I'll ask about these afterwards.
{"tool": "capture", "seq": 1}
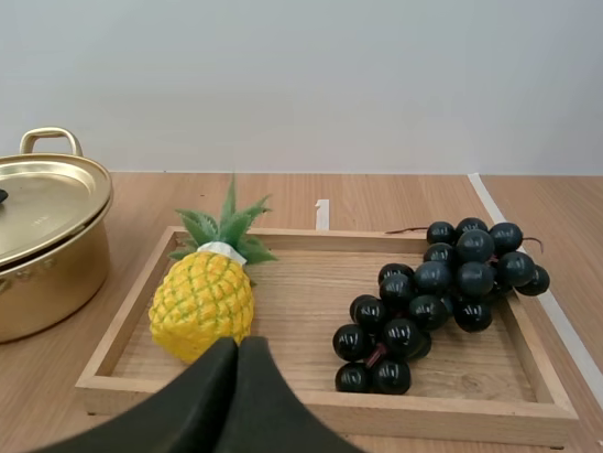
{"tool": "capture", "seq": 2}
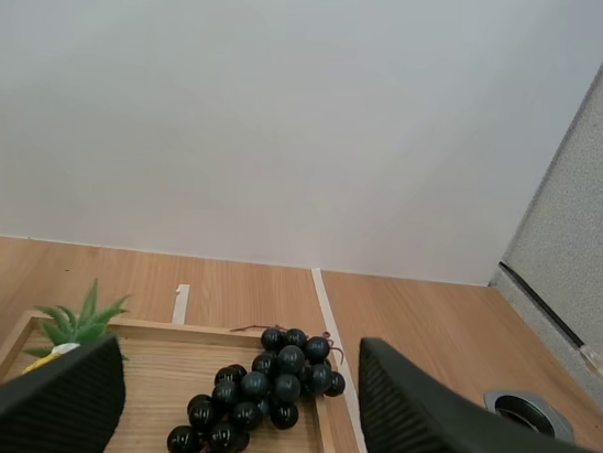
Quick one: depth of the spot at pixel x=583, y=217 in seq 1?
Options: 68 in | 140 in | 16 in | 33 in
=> 16 in
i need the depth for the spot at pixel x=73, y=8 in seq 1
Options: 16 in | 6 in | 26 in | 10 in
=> 16 in
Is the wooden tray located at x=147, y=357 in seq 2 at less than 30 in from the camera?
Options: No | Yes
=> Yes
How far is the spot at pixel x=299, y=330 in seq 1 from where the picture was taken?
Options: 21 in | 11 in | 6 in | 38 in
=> 11 in
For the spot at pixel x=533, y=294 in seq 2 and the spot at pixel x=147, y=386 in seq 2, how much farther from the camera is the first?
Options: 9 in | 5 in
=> 9 in
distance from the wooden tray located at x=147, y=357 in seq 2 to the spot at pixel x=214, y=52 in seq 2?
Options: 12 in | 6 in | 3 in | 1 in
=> 12 in
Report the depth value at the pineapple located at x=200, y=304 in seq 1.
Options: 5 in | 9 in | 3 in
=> 9 in
